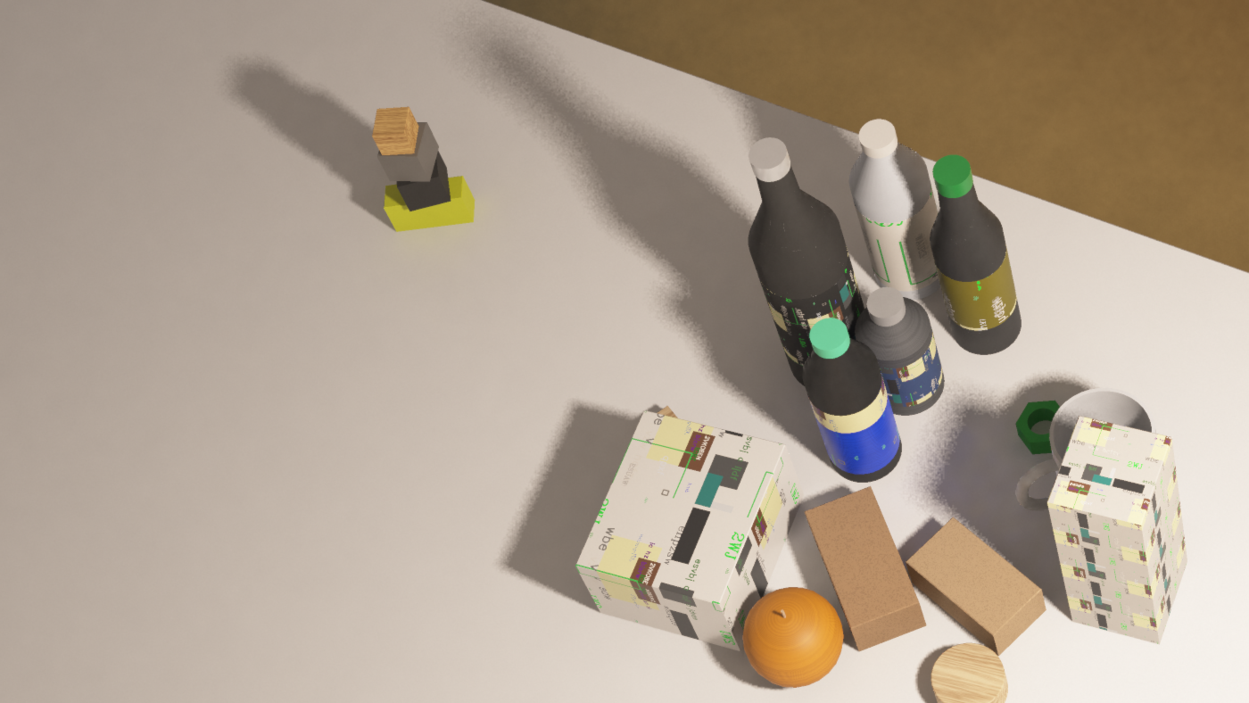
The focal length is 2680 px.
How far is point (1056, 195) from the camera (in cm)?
335.6
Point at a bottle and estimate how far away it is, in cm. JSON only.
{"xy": [972, 263], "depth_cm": 217.1}
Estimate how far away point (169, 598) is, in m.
2.351
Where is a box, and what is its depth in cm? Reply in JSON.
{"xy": [1119, 528], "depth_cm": 196.4}
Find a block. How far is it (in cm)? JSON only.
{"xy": [434, 213], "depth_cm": 247.9}
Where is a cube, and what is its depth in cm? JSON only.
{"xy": [395, 131], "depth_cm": 237.4}
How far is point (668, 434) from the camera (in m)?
2.215
